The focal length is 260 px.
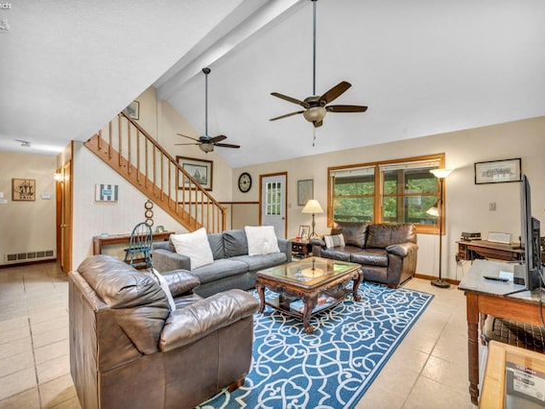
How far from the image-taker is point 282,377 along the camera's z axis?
184 cm

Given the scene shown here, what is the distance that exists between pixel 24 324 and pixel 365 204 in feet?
16.8

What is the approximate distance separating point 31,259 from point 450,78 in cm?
795

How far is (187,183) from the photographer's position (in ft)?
21.9

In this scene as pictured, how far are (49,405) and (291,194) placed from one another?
522 cm

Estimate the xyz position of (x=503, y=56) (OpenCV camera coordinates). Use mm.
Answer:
(2583, -1655, 2815)

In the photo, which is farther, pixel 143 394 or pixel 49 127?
pixel 49 127

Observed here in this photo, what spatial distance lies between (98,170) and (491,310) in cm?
520

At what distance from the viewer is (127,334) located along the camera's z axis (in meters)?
1.23

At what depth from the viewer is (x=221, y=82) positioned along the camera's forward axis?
5.08m

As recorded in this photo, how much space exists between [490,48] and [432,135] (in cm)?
155

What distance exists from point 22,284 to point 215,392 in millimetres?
4302

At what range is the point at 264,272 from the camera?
2.95 metres

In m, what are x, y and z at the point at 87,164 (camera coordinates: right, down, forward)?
(-2.97, -0.64, 4.30)

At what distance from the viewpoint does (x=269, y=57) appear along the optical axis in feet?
13.4

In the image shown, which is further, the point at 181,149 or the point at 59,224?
the point at 181,149

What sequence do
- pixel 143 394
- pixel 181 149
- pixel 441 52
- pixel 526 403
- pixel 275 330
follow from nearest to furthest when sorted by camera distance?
pixel 526 403 → pixel 143 394 → pixel 275 330 → pixel 441 52 → pixel 181 149

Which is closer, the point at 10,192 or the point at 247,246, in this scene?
the point at 247,246

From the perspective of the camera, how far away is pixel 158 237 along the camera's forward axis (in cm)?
476

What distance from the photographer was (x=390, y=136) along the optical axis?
4.57 metres

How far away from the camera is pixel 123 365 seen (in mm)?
1223

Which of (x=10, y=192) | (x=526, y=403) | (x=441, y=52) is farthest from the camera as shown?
(x=10, y=192)

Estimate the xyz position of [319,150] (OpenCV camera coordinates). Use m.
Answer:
(1.05, -1.18, 5.65)
